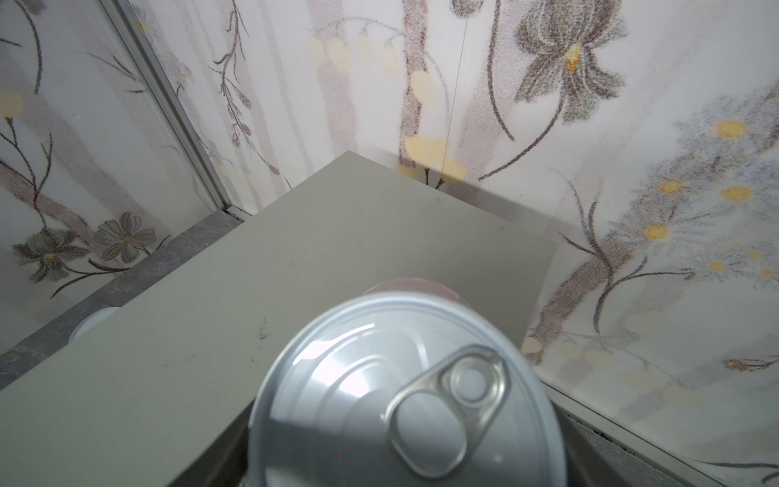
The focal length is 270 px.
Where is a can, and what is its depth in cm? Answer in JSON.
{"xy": [401, 394], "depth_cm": 6.5}
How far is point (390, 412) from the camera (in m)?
0.064
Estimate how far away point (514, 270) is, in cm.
19.1
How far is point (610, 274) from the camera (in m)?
0.327
